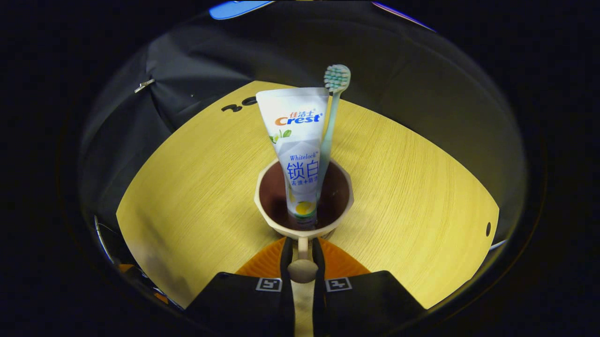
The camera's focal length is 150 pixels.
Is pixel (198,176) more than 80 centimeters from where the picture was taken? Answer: No
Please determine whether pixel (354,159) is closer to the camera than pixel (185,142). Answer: Yes
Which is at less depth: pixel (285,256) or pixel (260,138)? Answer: Pixel (285,256) is nearer the lens.
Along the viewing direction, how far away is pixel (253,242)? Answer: Estimated at 24.5 centimeters.
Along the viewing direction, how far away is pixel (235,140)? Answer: The camera is 38.1 centimeters from pixel (235,140).
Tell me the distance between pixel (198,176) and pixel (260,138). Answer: It's about 20.4 centimeters.
